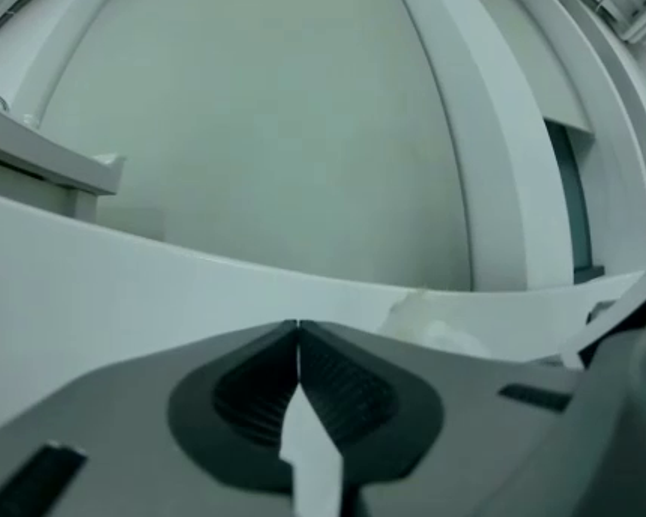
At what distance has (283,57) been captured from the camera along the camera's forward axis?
40.5 centimetres

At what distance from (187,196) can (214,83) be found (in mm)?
265

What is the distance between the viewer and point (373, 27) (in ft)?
1.524

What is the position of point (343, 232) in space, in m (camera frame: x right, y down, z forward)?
(0.044, -0.056, 0.487)

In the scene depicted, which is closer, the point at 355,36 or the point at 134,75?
the point at 134,75

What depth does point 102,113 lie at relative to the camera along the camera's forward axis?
0.297 meters

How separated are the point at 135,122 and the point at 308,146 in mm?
388

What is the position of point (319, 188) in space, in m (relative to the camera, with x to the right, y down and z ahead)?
(-0.007, -0.147, 0.462)

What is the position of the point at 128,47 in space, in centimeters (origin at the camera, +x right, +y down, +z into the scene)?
(-47.5, -49.2, 28.0)

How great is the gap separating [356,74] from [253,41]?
28.2 centimetres

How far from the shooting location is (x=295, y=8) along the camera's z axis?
39.4 centimetres

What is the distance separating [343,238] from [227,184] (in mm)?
267

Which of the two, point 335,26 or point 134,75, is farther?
point 335,26

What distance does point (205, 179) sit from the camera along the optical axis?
39.1cm

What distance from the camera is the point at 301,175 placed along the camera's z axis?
448mm

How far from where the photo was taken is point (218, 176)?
0.398 metres

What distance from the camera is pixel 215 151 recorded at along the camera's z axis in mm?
390

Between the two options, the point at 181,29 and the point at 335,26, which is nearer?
the point at 181,29

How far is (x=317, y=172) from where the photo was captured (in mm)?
458

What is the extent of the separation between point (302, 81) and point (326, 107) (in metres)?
0.087

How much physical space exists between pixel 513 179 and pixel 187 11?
3.187 feet
